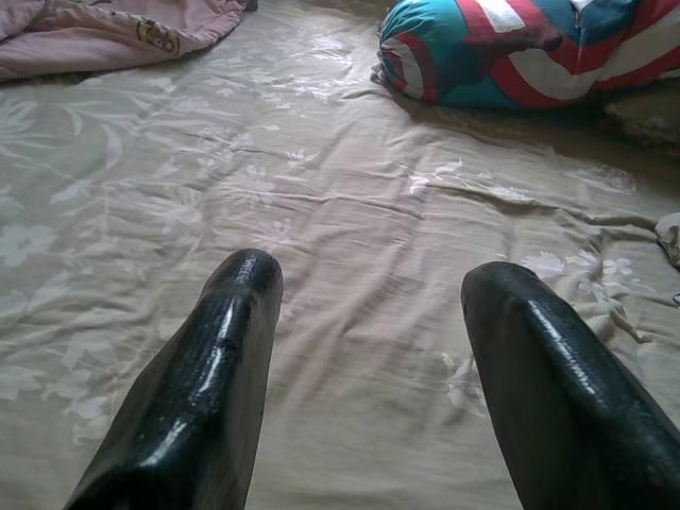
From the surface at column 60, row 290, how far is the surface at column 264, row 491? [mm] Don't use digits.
two hundred seventy-nine millimetres
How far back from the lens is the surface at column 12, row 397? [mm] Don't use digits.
three hundred forty-six millimetres
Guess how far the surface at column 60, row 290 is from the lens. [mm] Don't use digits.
four hundred twenty-one millimetres
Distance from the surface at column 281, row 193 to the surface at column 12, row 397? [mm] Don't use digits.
three hundred sixty-eight millimetres
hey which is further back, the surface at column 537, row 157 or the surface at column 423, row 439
the surface at column 537, row 157
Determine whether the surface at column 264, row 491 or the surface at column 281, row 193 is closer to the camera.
the surface at column 264, row 491
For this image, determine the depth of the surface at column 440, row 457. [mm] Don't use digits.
three hundred seventy-six millimetres
